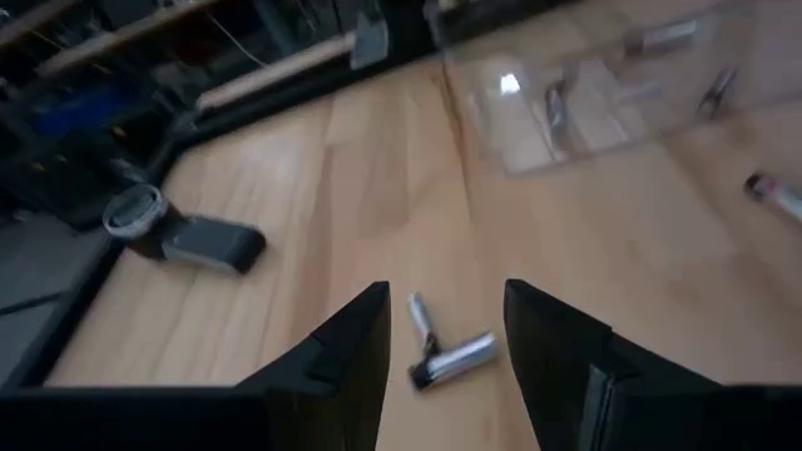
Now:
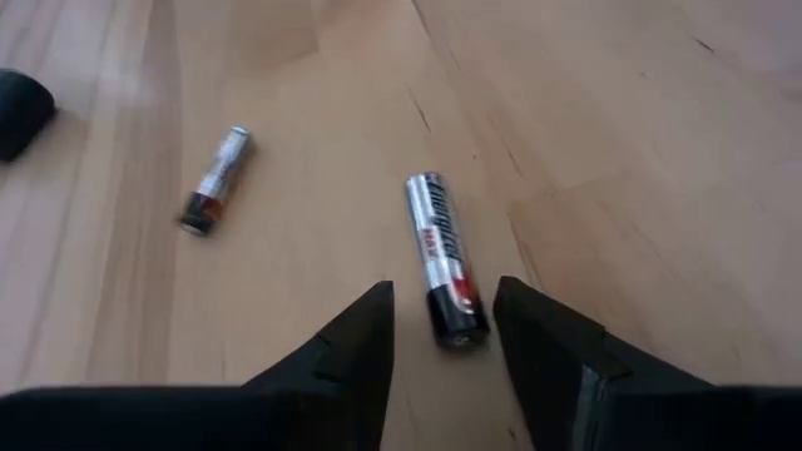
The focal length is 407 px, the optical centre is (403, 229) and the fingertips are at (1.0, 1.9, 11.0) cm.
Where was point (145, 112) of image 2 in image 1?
[311, 251]
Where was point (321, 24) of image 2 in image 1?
[412, 203]
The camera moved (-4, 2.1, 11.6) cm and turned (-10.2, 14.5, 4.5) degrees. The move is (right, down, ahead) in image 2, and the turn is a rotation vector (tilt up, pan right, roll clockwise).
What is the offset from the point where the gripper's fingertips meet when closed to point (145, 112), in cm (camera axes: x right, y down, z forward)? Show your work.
Match in image 1: (311, 251)
Lens distortion: small
Corrected for the turn = (311, 251) rotated by (10.2, -14.5, -4.5) degrees = (192, 189)
Parallax in y = 189 - 112 = 77 px
Pixels from centre = 189 - 229 = -40 px
Depth = (focal length · move down - pixels from centre · move ahead) / parallax = (407 · 2.1 - (-40) · 11.6) / 77 = (854.7 - (-464)) / 77 = 1318.7 / 77 = 17.1 cm
Right of the camera ≈ -11.0 cm
Down from the camera ≈ -5.0 cm
Offset = (right, down, depth) - fingertips = (-11.0, -5.0, 17.1) - (1.0, 1.9, 11.0) = (-12.0, -6.9, 6.1) cm
Between the fingers? no
